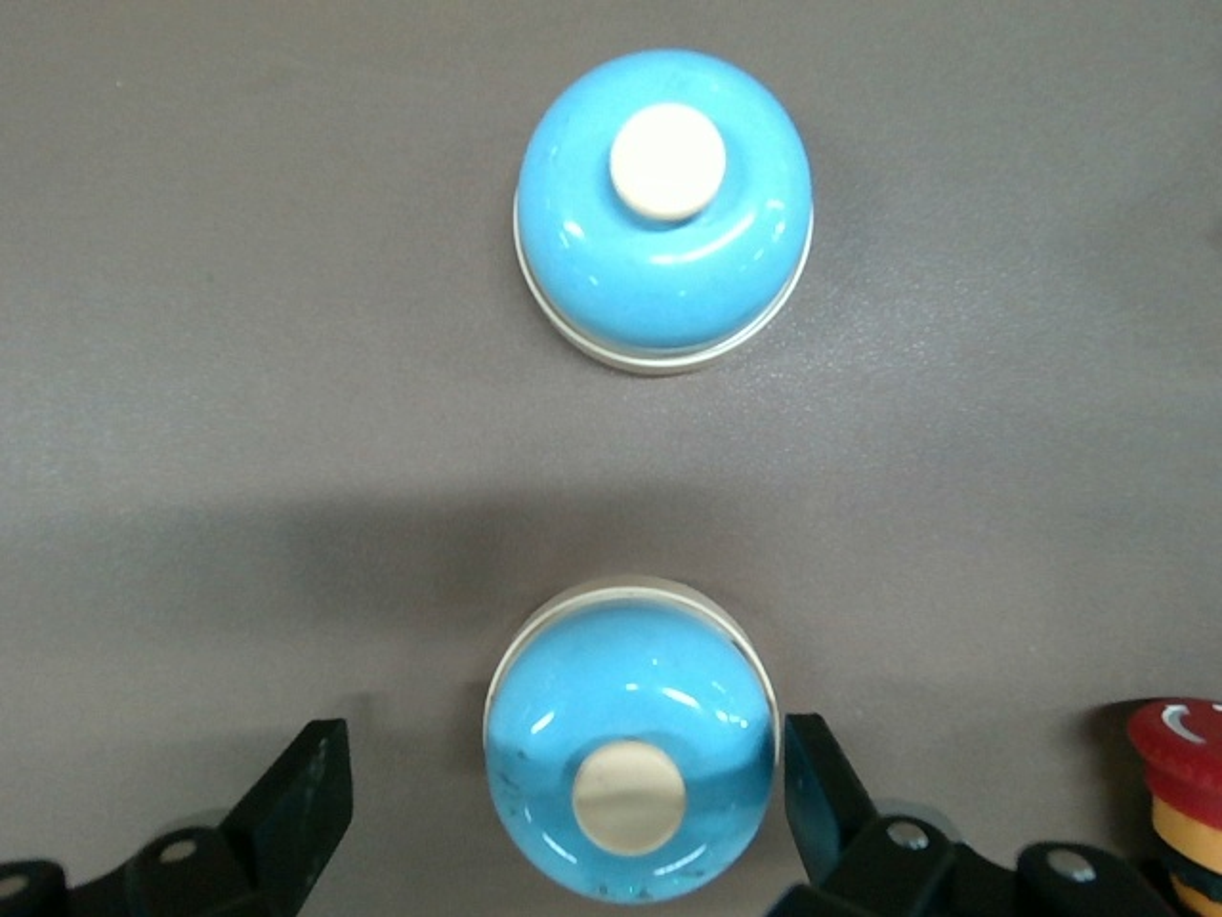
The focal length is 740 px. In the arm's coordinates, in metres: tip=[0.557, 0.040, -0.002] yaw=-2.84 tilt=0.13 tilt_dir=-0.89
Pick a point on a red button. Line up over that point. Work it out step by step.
Red button: at (1182, 767)
Where the gripper would land: (566, 730)
Error right in the image ~ 0.122 m
Error up in the image ~ -0.002 m
Image right, in the arm's axes = (cos(yaw), sin(yaw)) = (cos(-2.84), sin(-2.84)) = (-0.955, -0.297)
Image up, in the arm's axes = (-sin(yaw), cos(yaw)) = (0.297, -0.955)
Move = error right * image right + error up * image up = 0.122 * (-0.955, -0.297) + (-0.002) * (0.297, -0.955) = (-0.117, -0.034) m
New position = tip + move = (0.557, 0.040) + (-0.117, -0.034) = (0.440, 0.006) m
Distance to move = sqrt((-0.117)**2 + (-0.034)**2) = 0.122 m
Lined up to begin with (within 0.02 m)? 0.122 >= 0.02, so no
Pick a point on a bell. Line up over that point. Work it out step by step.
Bell: at (631, 755)
Where the gripper would land: (566, 730)
Error right in the image ~ 0.015 m
Error up in the image ~ 0.006 m, ignoring height (the point only appears below the landing spot because of the viewpoint)
Image right, in the arm's axes = (cos(yaw), sin(yaw)) = (cos(-2.84), sin(-2.84)) = (-0.955, -0.297)
Image up, in the arm's axes = (-sin(yaw), cos(yaw)) = (0.297, -0.955)
Move = error right * image right + error up * image up = 0.015 * (-0.955, -0.297) + 0.006 * (0.297, -0.955) = (-0.013, -0.010) m
New position = tip + move = (0.557, 0.040) + (-0.013, -0.010) = (0.544, 0.030) m
Distance to move = sqrt((-0.013)**2 + (-0.010)**2) = 0.016 m
Lined up to begin with (within 0.02 m)? 0.016 < 0.02, so yes
